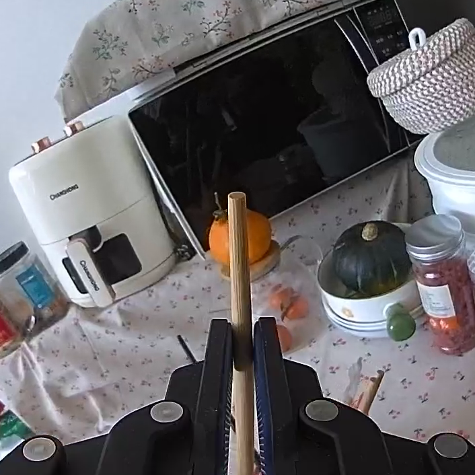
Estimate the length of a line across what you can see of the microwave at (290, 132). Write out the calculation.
True size: about 25.8 cm
Edges: (249, 36), (317, 194)
Apparent size = sqrt((317 - 249)^2 + (194 - 36)^2) = 172 px
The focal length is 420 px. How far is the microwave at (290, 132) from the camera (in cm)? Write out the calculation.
Distance = focal length * true size / apparent size = 420 * 25.8 / 172 = 63.0 cm
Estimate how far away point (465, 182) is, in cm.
34.7
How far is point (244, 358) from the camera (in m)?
0.11
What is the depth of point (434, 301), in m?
0.37
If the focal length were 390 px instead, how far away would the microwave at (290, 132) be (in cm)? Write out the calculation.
Distance = focal length * true size / apparent size = 390 * 25.8 / 172 = 58.5 cm
